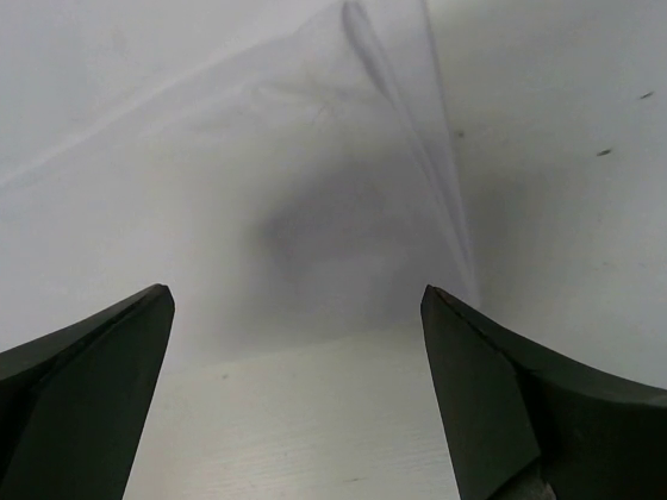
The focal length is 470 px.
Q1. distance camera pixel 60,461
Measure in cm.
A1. Around 8.4 cm.

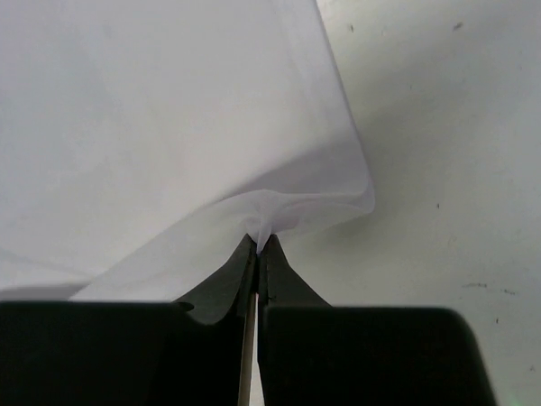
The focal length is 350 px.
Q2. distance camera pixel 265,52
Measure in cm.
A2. Around 18.6 cm.

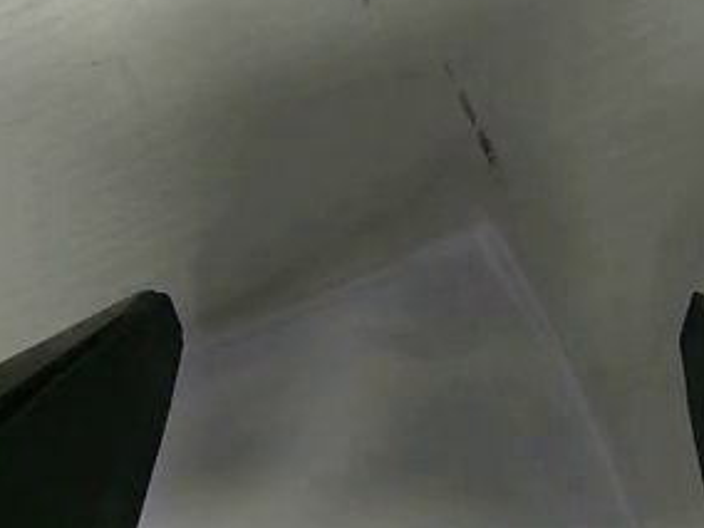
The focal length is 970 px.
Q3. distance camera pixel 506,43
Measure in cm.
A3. Around 14.4 cm.

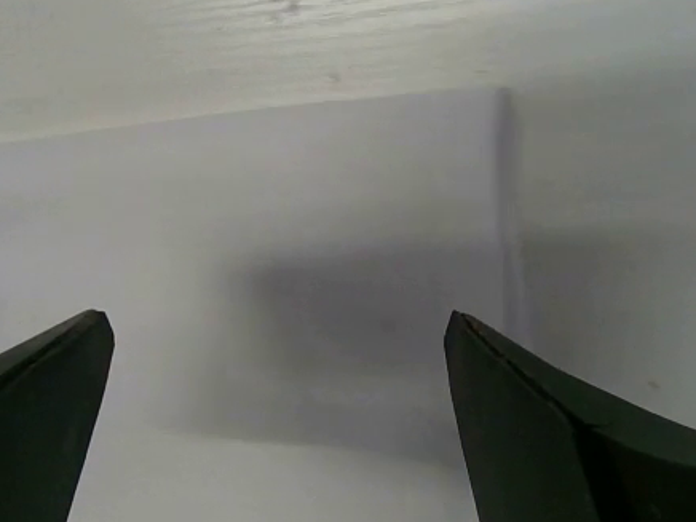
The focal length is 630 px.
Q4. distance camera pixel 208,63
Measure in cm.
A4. Around 18.1 cm.

